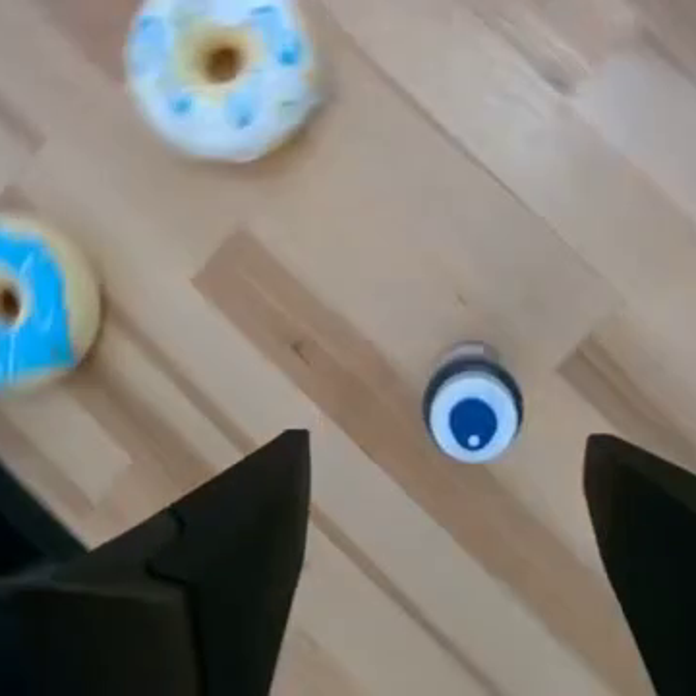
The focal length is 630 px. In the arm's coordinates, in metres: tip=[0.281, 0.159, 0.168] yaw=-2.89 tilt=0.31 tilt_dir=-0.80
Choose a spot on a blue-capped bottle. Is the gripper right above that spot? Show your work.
Blue-capped bottle: at (470, 418)
Going straight down, the gripper lands at: (471, 385)
Offset right in the image ~ -0.001 m
Offset up in the image ~ -0.010 m
Image right, in the arm's axes = (cos(yaw), sin(yaw)) = (cos(-2.89), sin(-2.89)) = (-0.969, -0.249)
Image up, in the arm's axes = (-sin(yaw), cos(yaw)) = (0.249, -0.969)
Move = offset right * image right + offset up * image up = -0.001 * (-0.969, -0.249) + (-0.010) * (0.249, -0.969) = (-0.002, 0.010) m
Goal = tip + move = (0.281, 0.159) + (-0.002, 0.010) = (0.279, 0.169) m
Length of the move = sqrt((-0.002)**2 + 0.010**2) = 0.010 m
Lined up (within 0.02 m)? 0.010 < 0.02, so yes
